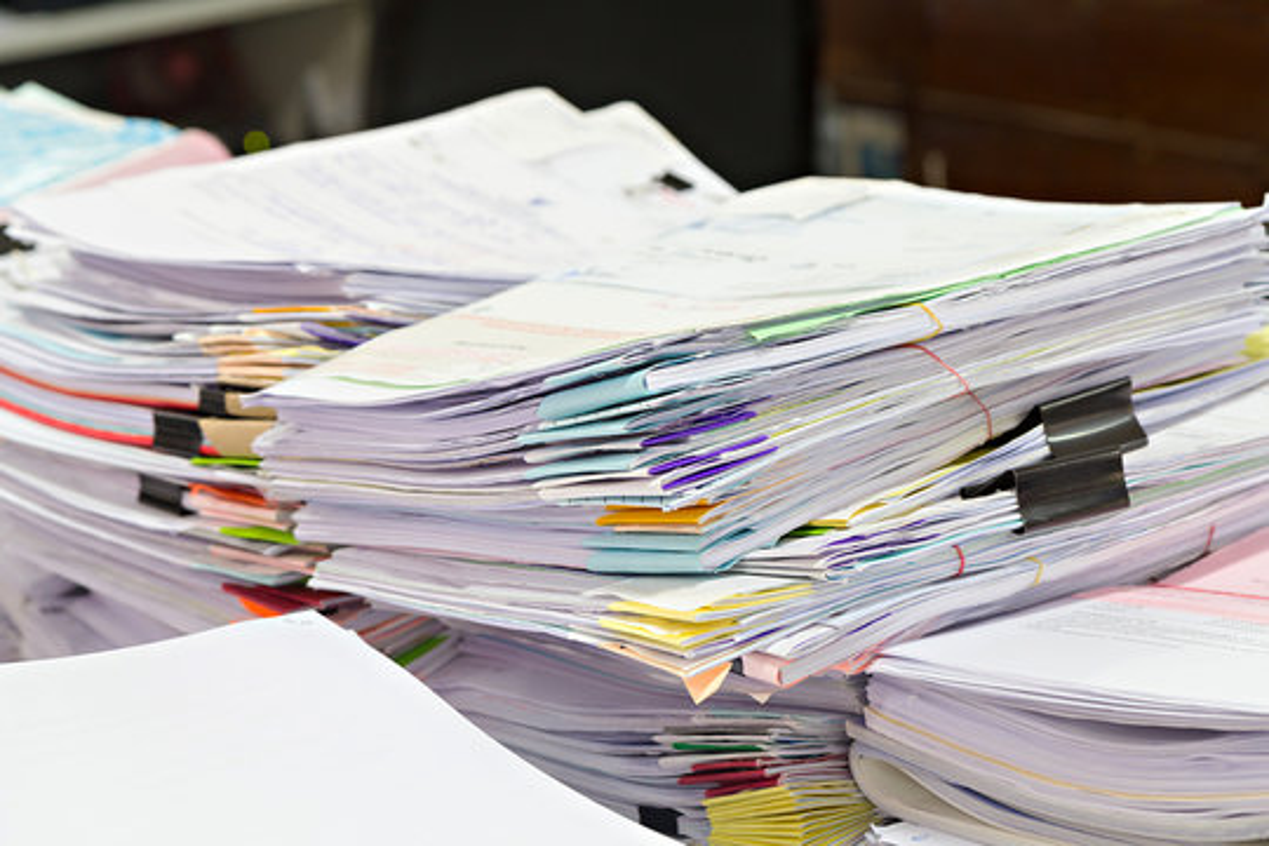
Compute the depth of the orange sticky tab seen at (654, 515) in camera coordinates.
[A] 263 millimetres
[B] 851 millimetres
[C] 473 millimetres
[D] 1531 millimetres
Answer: [B] 851 millimetres
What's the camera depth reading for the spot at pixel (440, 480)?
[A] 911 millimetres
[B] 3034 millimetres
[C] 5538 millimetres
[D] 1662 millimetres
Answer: [A] 911 millimetres
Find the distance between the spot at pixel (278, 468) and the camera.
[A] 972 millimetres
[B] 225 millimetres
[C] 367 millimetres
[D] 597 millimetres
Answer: [A] 972 millimetres
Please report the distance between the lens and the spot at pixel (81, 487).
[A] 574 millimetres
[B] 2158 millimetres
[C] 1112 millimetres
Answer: [C] 1112 millimetres
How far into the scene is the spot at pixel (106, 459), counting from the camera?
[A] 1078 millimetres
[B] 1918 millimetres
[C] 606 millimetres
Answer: [A] 1078 millimetres
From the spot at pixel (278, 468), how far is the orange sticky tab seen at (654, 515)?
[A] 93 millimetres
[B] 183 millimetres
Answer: [B] 183 millimetres
